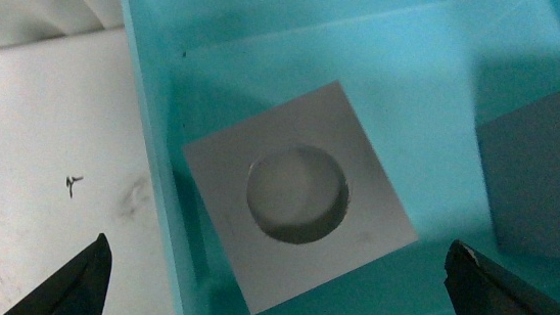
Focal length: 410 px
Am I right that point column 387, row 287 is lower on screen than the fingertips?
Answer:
Yes.
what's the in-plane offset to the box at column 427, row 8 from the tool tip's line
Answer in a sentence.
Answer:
That's 14.3 cm to the right and 1.3 cm up.
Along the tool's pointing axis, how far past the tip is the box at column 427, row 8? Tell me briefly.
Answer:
Around 25.3 cm to go.
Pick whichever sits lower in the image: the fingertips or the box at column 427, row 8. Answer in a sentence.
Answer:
The fingertips are lower in the image.
